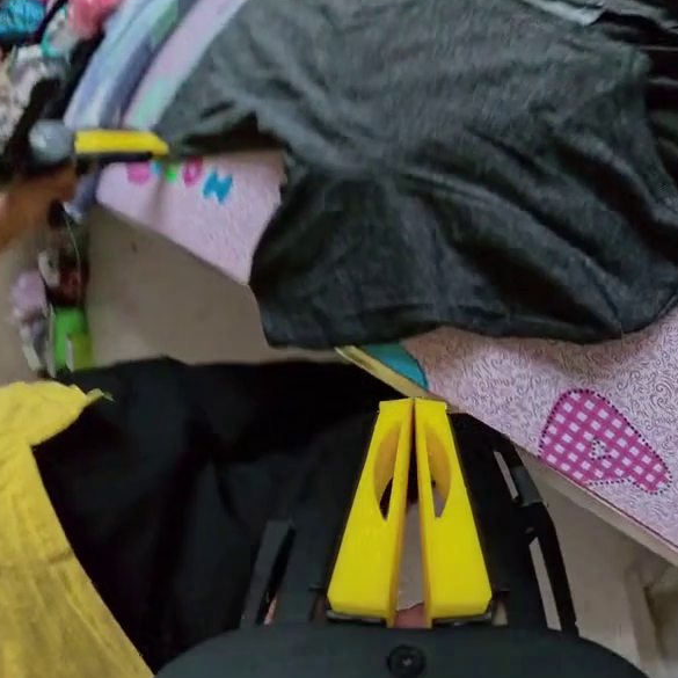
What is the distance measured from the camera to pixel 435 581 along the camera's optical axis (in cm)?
5.1

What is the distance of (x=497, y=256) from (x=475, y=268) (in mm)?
16

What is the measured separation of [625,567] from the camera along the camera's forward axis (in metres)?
0.519

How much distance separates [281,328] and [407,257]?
11.0cm

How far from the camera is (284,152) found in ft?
0.746

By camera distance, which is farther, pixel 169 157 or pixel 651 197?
pixel 169 157

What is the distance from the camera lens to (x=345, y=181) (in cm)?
21.8

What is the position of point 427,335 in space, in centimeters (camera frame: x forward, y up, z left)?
(21.2, 0.3, -5.8)

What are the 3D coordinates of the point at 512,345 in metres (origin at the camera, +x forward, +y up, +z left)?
(0.183, -0.001, -0.106)

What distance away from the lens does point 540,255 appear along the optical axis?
155mm

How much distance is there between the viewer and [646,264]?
133 mm

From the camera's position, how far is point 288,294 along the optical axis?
0.250m

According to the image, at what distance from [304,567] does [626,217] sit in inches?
8.89

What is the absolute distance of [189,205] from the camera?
338mm

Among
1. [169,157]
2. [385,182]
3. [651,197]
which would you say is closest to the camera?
[651,197]

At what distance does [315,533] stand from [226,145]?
1.137 ft

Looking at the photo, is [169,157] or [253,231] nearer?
[253,231]

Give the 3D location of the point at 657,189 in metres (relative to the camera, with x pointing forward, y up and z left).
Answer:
(0.123, 0.102, -0.176)

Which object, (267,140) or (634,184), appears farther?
(267,140)

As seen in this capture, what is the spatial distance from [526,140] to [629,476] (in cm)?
22.3

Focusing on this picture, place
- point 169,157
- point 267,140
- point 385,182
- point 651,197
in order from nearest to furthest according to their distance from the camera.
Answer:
1. point 651,197
2. point 385,182
3. point 267,140
4. point 169,157

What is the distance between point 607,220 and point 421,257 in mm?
116

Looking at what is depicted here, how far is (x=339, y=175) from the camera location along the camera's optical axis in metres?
0.220
